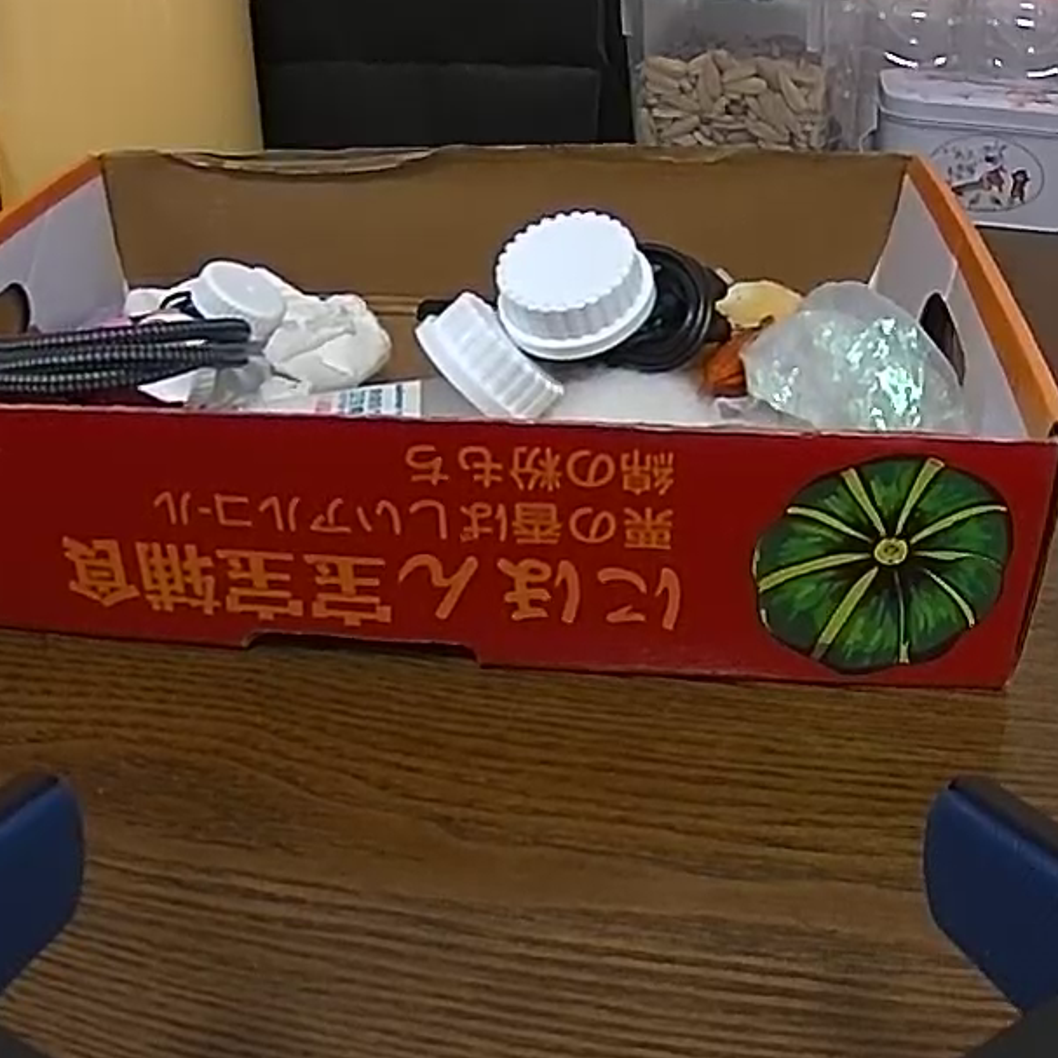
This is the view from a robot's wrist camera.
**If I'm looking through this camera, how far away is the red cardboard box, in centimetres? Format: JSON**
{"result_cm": 29.5}

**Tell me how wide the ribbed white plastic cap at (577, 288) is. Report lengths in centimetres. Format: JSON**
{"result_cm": 4.1}

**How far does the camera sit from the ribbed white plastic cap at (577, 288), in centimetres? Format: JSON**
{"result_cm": 32.9}

